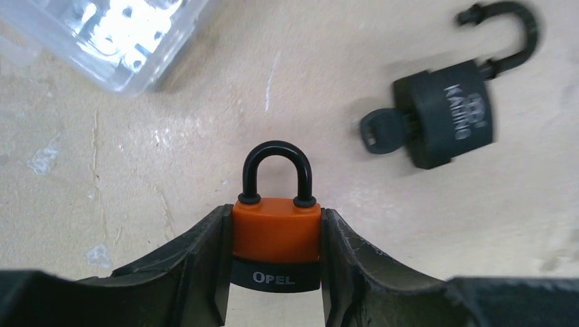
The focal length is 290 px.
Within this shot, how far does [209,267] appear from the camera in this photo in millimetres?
96

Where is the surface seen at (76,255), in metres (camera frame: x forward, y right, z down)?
(0.190, -0.143, 0.059)

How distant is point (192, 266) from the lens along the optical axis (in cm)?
8.0

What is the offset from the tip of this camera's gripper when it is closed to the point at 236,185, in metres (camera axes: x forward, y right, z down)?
(0.042, -0.029, -0.011)

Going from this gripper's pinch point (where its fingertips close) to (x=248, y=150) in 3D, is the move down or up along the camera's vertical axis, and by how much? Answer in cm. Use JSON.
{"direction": "up", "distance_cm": 3.4}

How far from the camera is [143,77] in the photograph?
5.41 inches

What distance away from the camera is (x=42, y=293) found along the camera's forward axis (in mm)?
36

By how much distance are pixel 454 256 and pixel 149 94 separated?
237mm

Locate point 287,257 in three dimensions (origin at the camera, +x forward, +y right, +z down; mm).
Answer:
(133, -3, 41)

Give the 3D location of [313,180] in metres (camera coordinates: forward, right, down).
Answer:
(0.195, 0.013, 0.009)

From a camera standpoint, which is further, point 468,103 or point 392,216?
point 392,216

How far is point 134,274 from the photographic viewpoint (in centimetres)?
6.6

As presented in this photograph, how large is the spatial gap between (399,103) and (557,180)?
14.0 cm

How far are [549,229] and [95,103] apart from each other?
32.6 centimetres

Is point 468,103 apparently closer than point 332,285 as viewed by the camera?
No

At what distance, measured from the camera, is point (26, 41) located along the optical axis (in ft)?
0.54

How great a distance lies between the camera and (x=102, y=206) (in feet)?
0.61

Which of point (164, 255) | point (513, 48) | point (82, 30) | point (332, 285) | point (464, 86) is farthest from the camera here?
point (513, 48)

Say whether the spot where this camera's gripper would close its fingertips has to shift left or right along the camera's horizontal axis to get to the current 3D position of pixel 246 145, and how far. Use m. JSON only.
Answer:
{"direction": "left", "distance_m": 0.022}

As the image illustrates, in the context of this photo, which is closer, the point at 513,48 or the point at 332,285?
the point at 332,285

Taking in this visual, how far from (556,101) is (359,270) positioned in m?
0.22

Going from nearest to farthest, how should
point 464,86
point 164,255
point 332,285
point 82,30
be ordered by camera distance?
point 164,255 → point 332,285 → point 82,30 → point 464,86

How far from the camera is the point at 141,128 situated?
0.586ft

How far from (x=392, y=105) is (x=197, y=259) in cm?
15.5

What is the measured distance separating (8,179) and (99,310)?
0.20 meters

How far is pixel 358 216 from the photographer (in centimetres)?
20.2

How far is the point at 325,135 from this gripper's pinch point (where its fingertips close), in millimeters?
67
